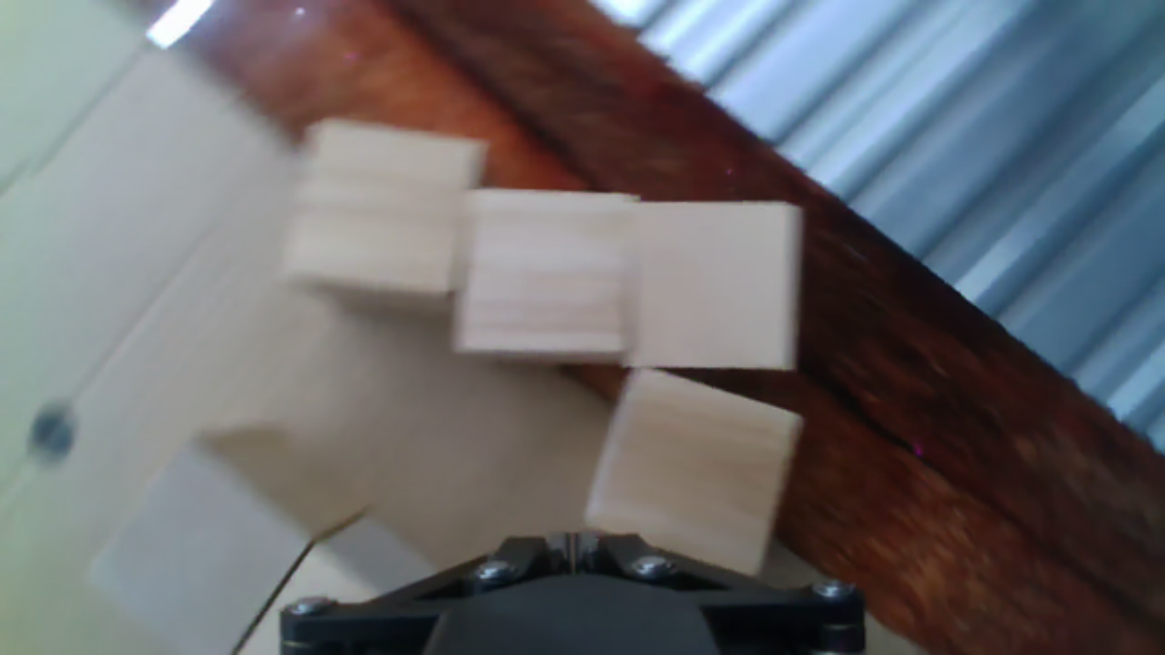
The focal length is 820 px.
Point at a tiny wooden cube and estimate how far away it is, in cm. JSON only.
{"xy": [543, 297], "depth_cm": 29.4}
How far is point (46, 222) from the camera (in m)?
0.36
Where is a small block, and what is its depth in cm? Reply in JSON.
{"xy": [701, 444], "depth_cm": 28.9}
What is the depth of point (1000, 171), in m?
0.35
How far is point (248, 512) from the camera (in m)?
0.29
